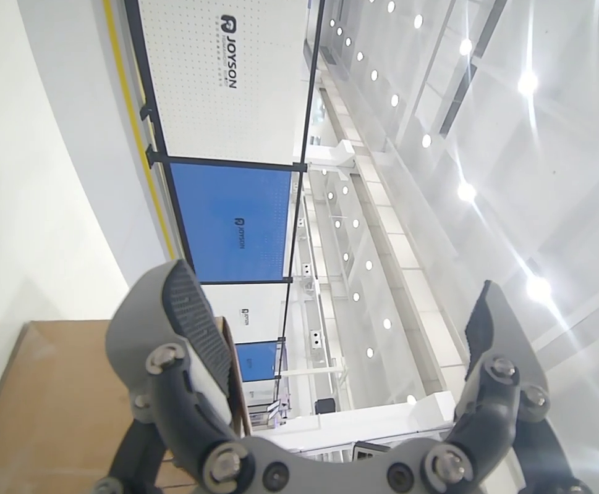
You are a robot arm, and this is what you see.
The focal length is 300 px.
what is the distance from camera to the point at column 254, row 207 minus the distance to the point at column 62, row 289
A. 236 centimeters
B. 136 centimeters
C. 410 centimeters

A

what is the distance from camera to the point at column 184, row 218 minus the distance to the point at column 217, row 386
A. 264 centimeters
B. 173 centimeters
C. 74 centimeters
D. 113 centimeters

A

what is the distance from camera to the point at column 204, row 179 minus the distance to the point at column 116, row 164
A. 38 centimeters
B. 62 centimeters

B

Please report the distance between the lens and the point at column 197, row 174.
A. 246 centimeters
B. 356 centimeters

A

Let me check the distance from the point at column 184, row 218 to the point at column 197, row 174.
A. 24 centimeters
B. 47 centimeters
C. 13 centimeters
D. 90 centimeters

B

